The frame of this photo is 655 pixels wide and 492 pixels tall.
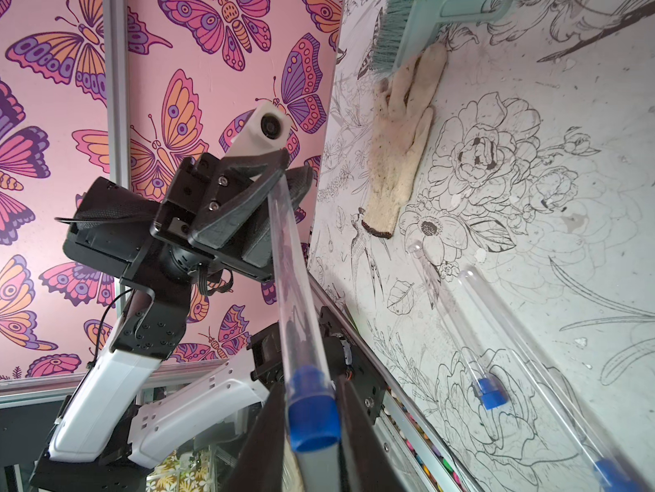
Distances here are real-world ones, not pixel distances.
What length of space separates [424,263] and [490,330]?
91mm

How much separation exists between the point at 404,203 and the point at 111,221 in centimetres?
30.4

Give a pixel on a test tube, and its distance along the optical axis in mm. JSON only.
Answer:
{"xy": [285, 276], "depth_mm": 116}

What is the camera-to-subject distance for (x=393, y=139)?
348 millimetres

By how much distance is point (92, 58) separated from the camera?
0.454 m

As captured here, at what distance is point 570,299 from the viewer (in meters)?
0.202

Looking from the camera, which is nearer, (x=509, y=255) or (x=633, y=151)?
(x=633, y=151)

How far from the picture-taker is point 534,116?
224 mm

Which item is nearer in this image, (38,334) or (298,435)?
(298,435)

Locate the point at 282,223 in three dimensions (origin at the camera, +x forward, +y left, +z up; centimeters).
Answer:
(14.1, 2.4, 1.1)

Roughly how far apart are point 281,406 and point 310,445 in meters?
0.012

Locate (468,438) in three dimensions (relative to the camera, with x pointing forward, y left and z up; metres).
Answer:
(0.272, -0.131, -0.168)

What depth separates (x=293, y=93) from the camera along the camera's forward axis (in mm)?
604

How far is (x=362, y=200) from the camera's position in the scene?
441mm

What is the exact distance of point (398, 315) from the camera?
1.180 ft

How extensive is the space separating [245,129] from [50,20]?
1.634 ft

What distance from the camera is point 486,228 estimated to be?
0.257m

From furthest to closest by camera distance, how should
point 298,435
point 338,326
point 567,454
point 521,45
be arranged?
point 338,326 → point 521,45 → point 567,454 → point 298,435
